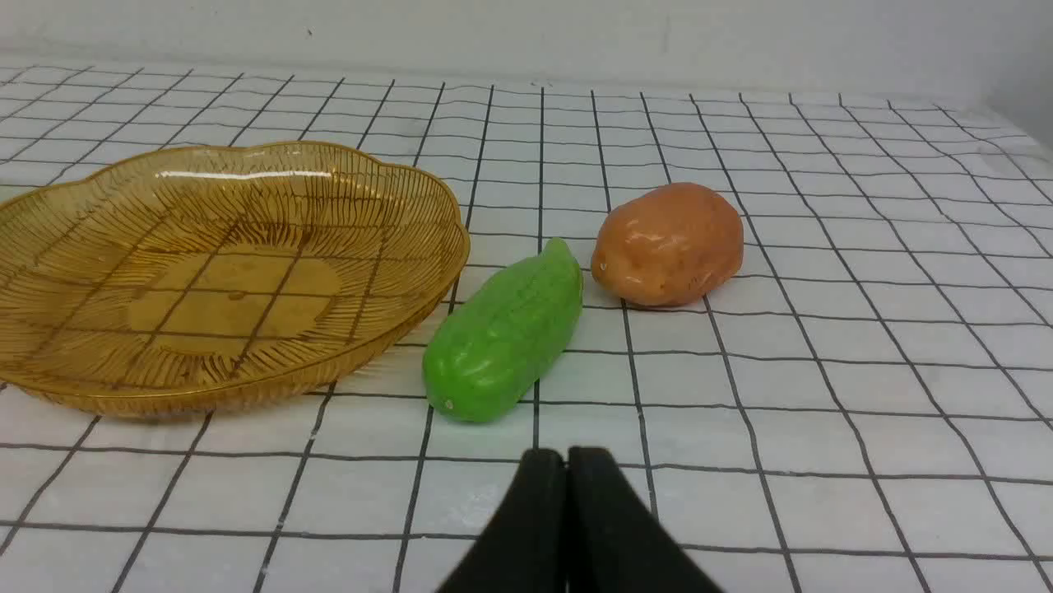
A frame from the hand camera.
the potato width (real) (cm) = 8.6
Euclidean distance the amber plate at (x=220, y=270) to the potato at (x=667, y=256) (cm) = 25.2
